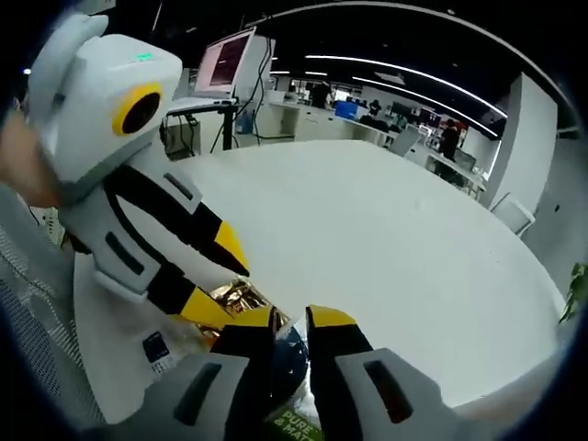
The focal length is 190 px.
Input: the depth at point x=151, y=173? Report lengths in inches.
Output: 3.7 in
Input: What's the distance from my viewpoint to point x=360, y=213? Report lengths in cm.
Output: 31.1 cm
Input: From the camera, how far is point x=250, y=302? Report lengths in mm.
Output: 157 mm
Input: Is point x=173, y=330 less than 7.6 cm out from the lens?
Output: no
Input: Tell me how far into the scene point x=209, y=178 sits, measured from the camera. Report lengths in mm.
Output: 334 mm
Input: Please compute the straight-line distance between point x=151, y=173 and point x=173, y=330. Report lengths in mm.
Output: 121 mm
